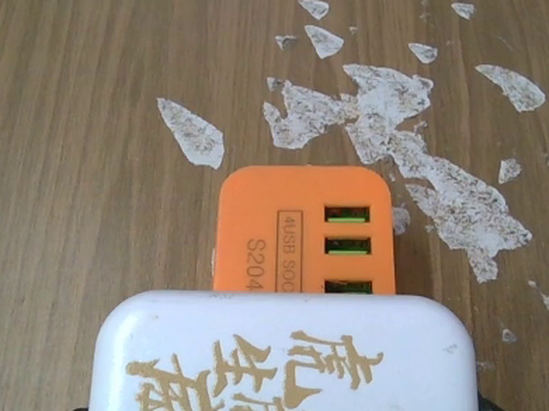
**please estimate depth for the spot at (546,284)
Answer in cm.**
17

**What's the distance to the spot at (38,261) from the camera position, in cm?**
18

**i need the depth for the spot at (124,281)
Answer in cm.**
18

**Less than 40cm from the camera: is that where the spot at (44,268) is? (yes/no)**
Yes

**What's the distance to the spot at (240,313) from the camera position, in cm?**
8

